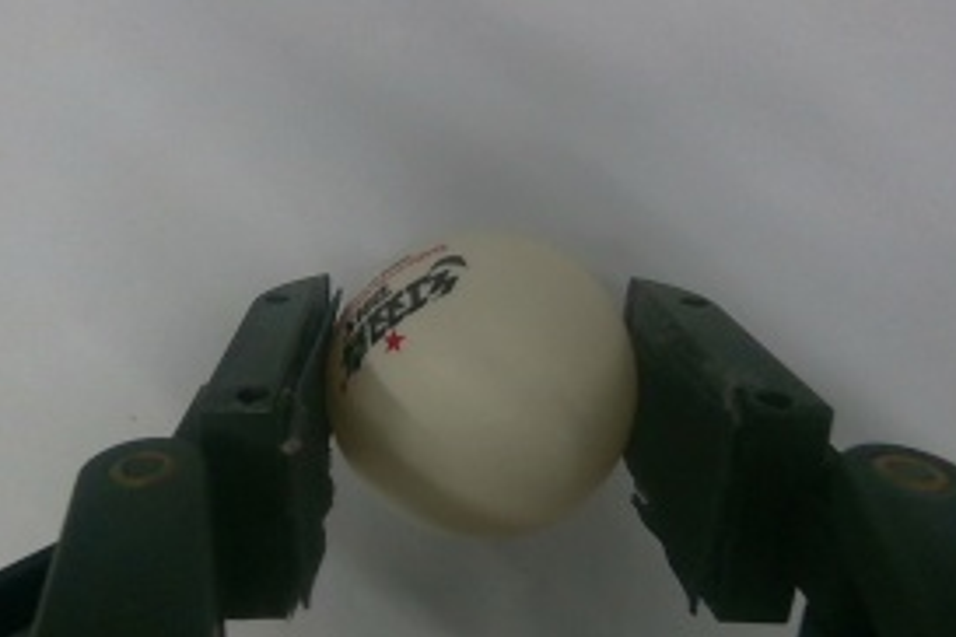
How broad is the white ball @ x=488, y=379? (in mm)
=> 36
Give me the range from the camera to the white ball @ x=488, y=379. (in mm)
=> 83
